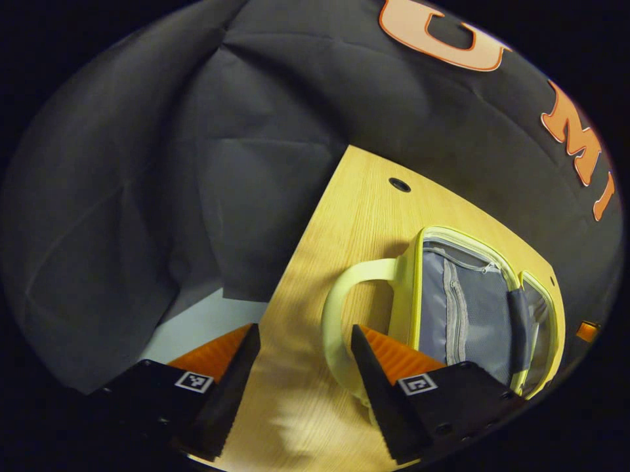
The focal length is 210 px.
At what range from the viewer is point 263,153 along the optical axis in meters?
0.53

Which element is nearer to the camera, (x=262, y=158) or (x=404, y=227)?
(x=404, y=227)

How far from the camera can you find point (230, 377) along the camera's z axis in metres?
0.07

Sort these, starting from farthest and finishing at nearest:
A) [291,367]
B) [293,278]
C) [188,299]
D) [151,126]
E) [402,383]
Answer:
[188,299]
[151,126]
[293,278]
[291,367]
[402,383]

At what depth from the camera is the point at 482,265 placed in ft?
0.86

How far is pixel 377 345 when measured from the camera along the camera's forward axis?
107mm

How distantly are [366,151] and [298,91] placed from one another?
27.3 cm

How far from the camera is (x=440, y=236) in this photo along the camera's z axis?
0.811ft

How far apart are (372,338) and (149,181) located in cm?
61.2

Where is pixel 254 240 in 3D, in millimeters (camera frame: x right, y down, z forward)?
(-203, 16, 683)

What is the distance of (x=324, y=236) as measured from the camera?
0.859 ft

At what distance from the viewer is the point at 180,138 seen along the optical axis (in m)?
0.43

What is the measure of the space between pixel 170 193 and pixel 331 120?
1.691ft

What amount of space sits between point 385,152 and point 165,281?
0.85 metres

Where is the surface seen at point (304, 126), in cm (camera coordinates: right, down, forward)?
(-2.6, -34.6, 50.9)

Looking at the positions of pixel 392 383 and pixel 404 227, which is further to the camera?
pixel 404 227

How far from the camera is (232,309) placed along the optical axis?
0.78 metres

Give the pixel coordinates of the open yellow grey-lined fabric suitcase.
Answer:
(480,308)
